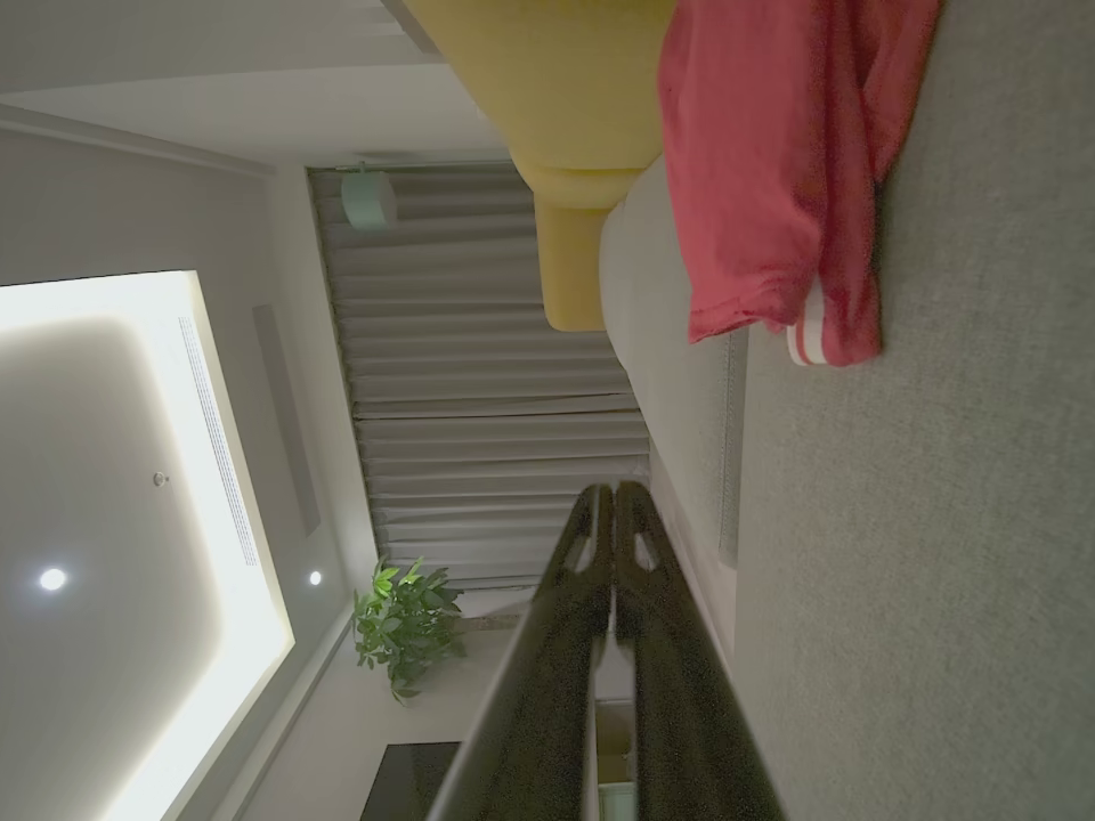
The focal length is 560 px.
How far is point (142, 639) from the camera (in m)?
2.464
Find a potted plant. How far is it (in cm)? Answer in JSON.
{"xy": [407, 611], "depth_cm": 339.0}
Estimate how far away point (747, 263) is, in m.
0.214
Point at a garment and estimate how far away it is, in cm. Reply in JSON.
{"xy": [787, 72], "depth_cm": 18.5}
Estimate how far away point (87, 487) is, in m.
2.219
